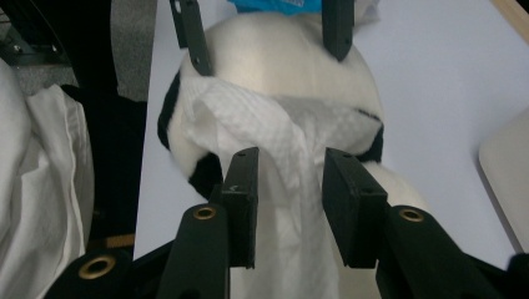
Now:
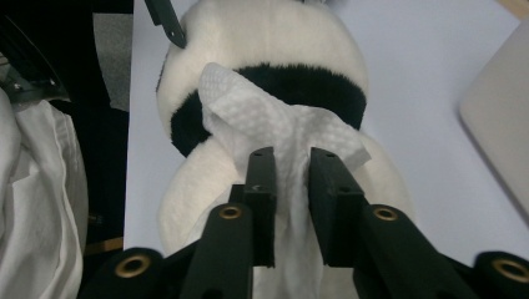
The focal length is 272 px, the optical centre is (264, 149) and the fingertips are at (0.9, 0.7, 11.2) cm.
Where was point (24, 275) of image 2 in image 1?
[27, 271]
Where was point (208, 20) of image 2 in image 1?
[244, 54]
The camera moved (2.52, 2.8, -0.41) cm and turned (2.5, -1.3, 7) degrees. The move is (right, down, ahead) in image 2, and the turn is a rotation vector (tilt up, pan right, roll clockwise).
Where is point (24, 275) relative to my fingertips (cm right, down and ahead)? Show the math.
In image 1: (27, 271)
Lens distortion: small
With the camera's turn undone = (27, 271) rotated by (-2.5, 1.3, -7) degrees = (50, 311)
Parallax in y = 311 - 275 = 36 px
Pixels from centre = 311 - 149 = 162 px
Depth = (focal length * move down - pixels from centre * move ahead) / parallax = (272 * 2.8 - 162 * (-0.41)) / 36 = (761.6 - (-66.42)) / 36 = 828.02 / 36 = 23.0 cm
Right of the camera ≈ -20.5 cm
Down from the camera ≈ 10.8 cm
From the fingertips = (right, down, depth) - fingertips = (-20.5, 10.8, 23.0) - (0.9, 0.7, 11.2) = (-21.4, 10.1, 11.8) cm
Between the fingers? no
